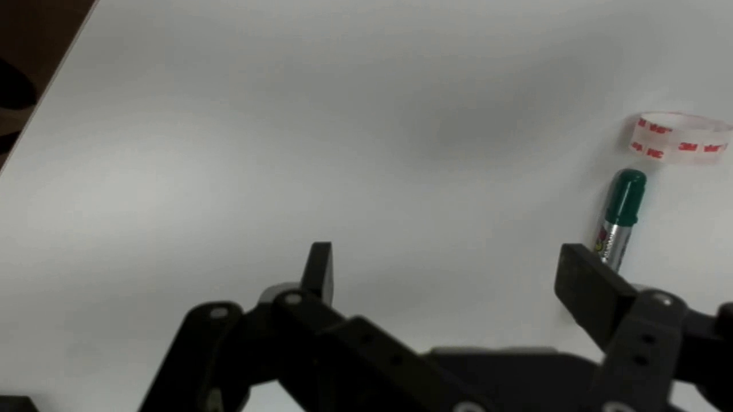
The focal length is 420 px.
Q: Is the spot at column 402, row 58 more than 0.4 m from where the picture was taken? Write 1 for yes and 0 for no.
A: 0
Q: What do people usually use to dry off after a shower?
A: A towel
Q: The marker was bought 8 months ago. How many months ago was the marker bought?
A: The marker was bought 8 months ago.
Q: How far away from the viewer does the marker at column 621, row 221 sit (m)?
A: 0.268
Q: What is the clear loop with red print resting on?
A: The white table
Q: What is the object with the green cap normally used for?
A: It is normally used for writing or drawing.
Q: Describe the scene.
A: A robot gripper with black fingers reaches over a mostly empty white surface. On the right are a marker with a dark green cap and a clear loop with red 3M lettering. A dark area shows past the surface's edge at the top left.
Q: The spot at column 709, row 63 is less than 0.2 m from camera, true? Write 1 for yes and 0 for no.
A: 0
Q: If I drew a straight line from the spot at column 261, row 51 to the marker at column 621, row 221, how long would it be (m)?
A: 0.252
